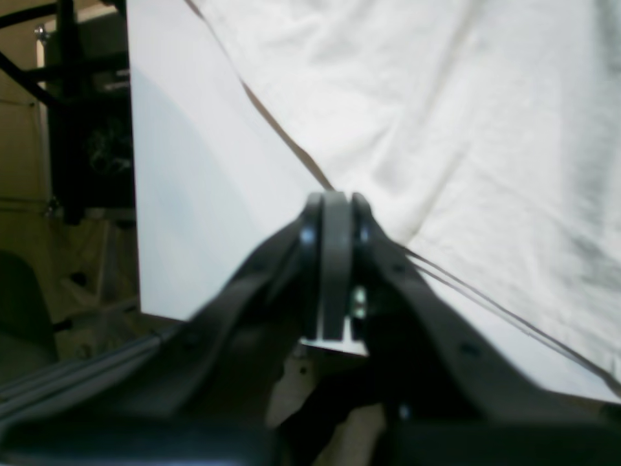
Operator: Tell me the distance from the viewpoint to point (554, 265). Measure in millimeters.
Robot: That's 157 millimeters.
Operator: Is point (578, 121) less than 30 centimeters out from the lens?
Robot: yes
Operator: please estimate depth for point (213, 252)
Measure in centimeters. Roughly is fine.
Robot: Somewhere near 25 centimeters.
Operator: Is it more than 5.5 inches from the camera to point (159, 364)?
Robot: no
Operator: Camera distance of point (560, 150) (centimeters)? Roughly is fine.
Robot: Point (560, 150) sits about 15 centimeters away.
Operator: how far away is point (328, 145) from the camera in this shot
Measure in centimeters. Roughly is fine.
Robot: It's roughly 20 centimeters from the lens.
